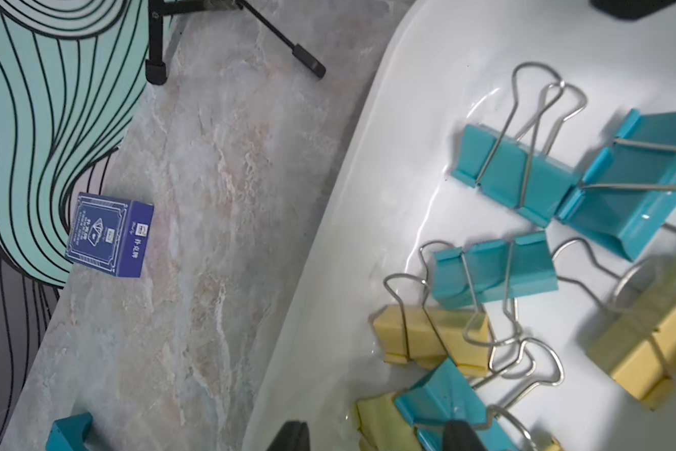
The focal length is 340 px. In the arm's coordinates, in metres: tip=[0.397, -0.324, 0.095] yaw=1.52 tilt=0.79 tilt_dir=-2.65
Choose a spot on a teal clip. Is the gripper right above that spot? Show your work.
Teal clip: pixel (441, 399)
Going straight down, the gripper lands at: (440, 391)
Error right in the image ≈ 0.000 m
Error up in the image ≈ -0.003 m
Image right, in the arm's axes = (cos(yaw), sin(yaw)) = (cos(1.52), sin(1.52)) = (0.051, 0.999)
Image up, in the arm's axes = (-sin(yaw), cos(yaw)) = (-0.999, 0.051)
Move = error right × image right + error up × image up = 0.000 × (0.051, 0.999) + (-0.003) × (-0.999, 0.051) = (0.003, 0.000) m
Target = tip + move = (0.397, -0.324) + (0.003, 0.000) = (0.400, -0.324) m
Distance to move = √(0.003² + 0.000²) = 0.003 m
Lined up (within 0.02 m)? 0.003 < 0.02, so yes
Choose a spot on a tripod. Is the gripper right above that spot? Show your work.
Tripod: pixel (188, 2)
Going straight down, the gripper lands at: (440, 391)
Error right in the image ≈ -0.182 m
Error up in the image ≈ 0.250 m
Image right, in the arm's axes = (cos(yaw), sin(yaw)) = (cos(1.52), sin(1.52)) = (0.051, 0.999)
Image up, in the arm's axes = (-sin(yaw), cos(yaw)) = (-0.999, 0.051)
Move = error right × image right + error up × image up = -0.182 × (0.051, 0.999) + 0.250 × (-0.999, 0.051) = (-0.259, -0.169) m
Target = tip + move = (0.397, -0.324) + (-0.259, -0.169) = (0.138, -0.493) m
Distance to move = √((-0.259)² + (-0.169)²) = 0.309 m
Lined up (within 0.02 m)? 0.309 ≥ 0.02, so no
